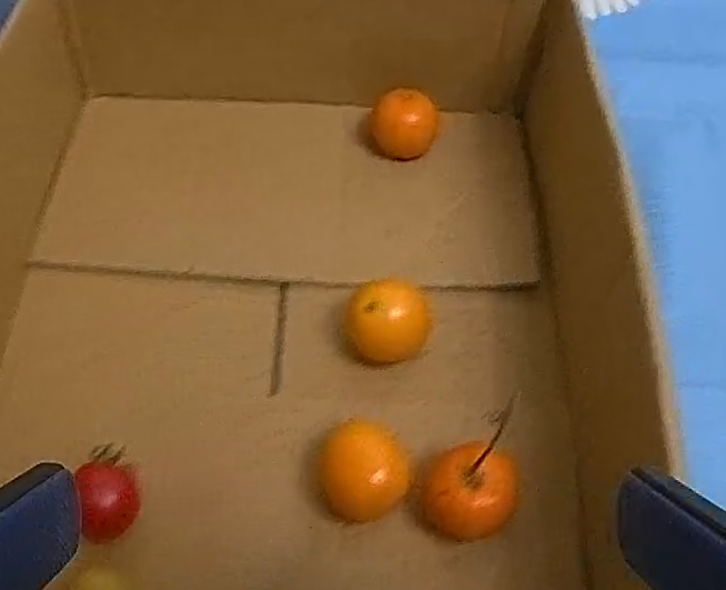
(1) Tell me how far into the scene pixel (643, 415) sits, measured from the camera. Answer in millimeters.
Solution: approximately 267 millimeters
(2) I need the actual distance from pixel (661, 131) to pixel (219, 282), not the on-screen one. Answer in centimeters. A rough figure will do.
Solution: approximately 31 centimeters
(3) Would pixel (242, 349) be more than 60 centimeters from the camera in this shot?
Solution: no
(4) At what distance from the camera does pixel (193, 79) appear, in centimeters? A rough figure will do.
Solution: approximately 46 centimeters
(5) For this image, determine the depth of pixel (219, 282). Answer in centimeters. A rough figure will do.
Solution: approximately 40 centimeters
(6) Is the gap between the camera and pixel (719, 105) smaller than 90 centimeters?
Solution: yes
